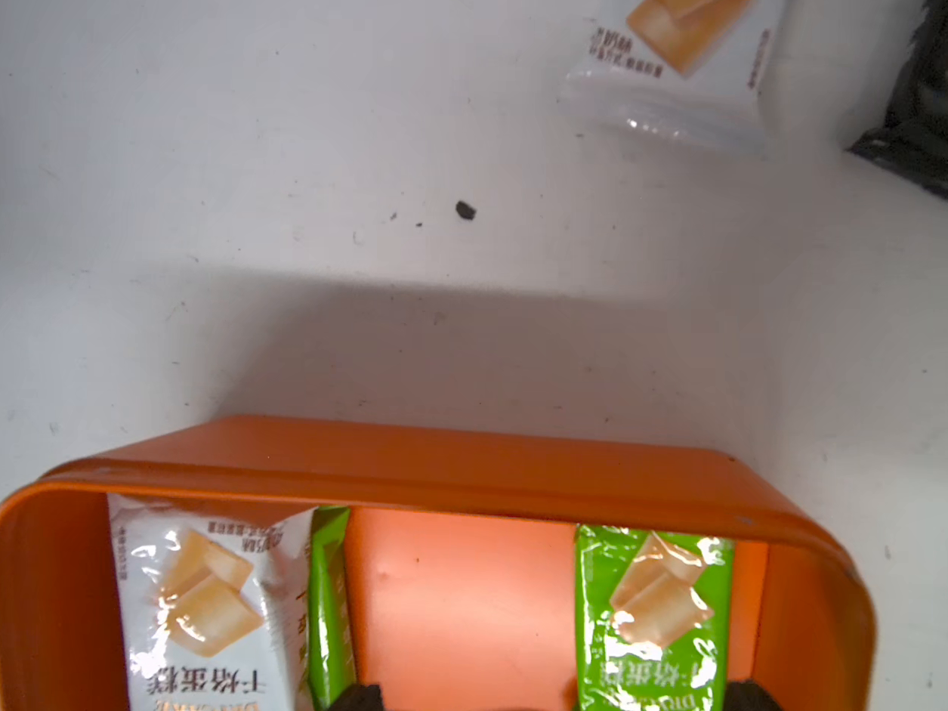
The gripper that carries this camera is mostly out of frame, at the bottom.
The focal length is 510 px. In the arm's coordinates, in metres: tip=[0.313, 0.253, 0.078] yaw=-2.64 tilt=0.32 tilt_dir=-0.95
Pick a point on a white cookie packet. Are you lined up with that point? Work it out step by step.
White cookie packet: at (205, 622)
Where the gripper would land: (557, 558)
Error right in the picture ≈ -0.091 m
Error up in the picture ≈ -0.005 m
Picture right, in the arm's axes = (cos(yaw), sin(yaw)) = (cos(-2.64), sin(-2.64)) = (-0.877, -0.481)
Picture up, in the arm's axes = (-sin(yaw), cos(yaw)) = (0.481, -0.877)
Move = error right · picture right + error up · picture up = -0.091 · (-0.877, -0.481) + (-0.005) · (0.481, -0.877) = (0.077, 0.048) m
New position = tip + move = (0.313, 0.253) + (0.077, 0.048) = (0.390, 0.301) m
Distance to move = √(0.077² + 0.048²) = 0.091 m
Lined up (within 0.02 m)? 0.091 ≥ 0.02, so no
